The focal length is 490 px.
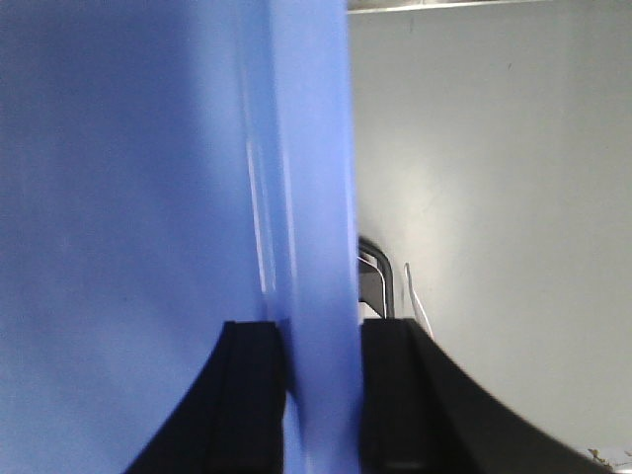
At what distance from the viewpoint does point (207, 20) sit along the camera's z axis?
0.556 ft

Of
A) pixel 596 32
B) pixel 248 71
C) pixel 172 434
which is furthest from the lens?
pixel 596 32

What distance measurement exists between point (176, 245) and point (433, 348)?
0.376 ft

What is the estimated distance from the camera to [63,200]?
17.9 cm

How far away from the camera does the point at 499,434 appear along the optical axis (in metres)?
0.07

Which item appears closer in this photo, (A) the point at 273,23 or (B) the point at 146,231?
(A) the point at 273,23

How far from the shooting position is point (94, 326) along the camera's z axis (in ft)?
0.61

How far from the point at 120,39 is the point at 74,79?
22mm

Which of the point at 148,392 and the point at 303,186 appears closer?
the point at 303,186

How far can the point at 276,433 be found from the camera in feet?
0.27

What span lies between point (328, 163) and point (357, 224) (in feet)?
3.49

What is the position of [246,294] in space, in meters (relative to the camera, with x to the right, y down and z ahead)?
(-0.026, 0.028, 0.186)

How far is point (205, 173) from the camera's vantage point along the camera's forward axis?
179 mm

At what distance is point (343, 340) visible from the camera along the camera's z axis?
0.10 m

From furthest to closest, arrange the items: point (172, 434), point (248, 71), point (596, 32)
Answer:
point (596, 32) > point (248, 71) > point (172, 434)

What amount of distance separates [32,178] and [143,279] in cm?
5.4

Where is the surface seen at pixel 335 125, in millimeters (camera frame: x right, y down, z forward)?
(4, -19, 99)

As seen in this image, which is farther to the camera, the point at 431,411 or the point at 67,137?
the point at 67,137

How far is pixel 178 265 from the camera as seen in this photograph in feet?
0.61

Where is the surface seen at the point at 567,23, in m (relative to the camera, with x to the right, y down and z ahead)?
(0.477, -0.375, 0.937)

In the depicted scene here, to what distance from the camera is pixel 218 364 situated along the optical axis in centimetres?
9.6

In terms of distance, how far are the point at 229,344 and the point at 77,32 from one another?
129 millimetres

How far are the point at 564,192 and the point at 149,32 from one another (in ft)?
3.08
